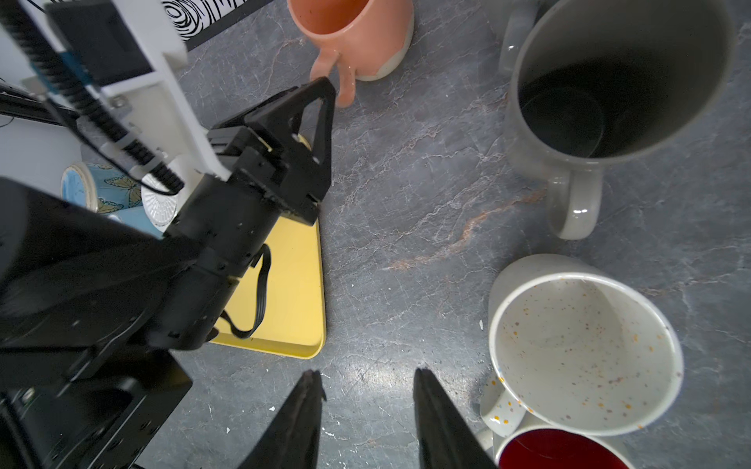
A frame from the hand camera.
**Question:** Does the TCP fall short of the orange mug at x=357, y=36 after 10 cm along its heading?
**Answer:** Yes.

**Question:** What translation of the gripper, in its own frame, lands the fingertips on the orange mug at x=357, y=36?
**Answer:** 0.5 cm left, 12.3 cm up, 18.2 cm forward.

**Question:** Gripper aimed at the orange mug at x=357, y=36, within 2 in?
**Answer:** No.

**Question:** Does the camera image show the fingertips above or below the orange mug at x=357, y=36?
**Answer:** Below.

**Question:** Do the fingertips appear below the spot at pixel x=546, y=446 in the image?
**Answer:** No.

